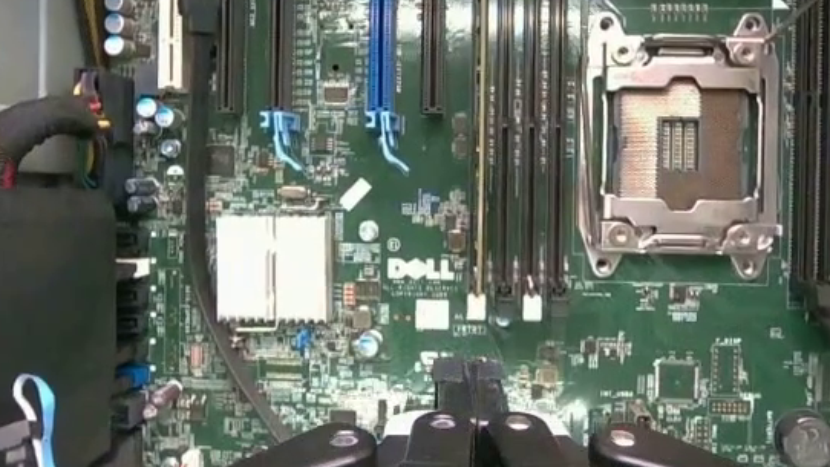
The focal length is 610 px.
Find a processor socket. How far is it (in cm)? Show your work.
Position in the image: (679, 111)
Opposite edges: (679, 35), (679, 253)
Apparent size = 253 − 35 = 218 px
True size ≈ 8.3 cm
Distance from the camera = focal length × true size / apparent size = 610 × 8.3 / 218 = 23.2 cm
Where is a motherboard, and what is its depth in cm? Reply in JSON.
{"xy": [512, 138], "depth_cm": 23.6}
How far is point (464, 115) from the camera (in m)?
0.240
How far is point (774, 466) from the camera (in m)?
0.234
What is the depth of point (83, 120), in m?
0.192
